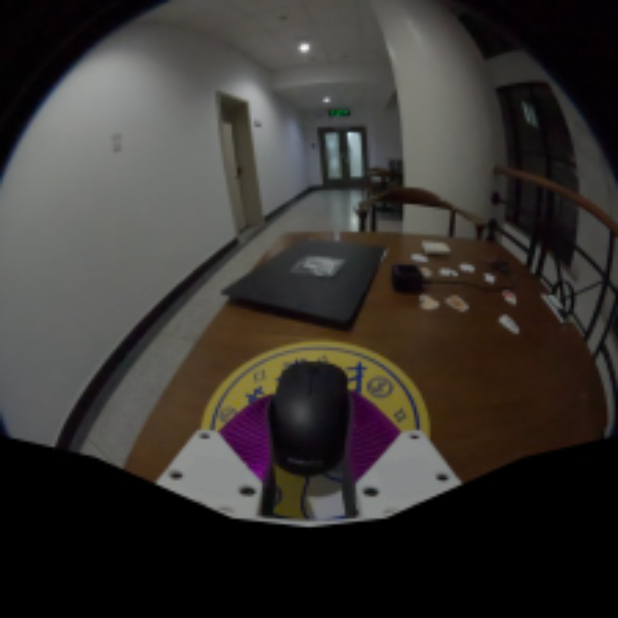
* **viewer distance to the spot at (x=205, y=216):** 7.3ft
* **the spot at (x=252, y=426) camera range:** 0.4ft
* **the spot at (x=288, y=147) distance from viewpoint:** 14.2ft
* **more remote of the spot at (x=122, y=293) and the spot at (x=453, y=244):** the spot at (x=122, y=293)
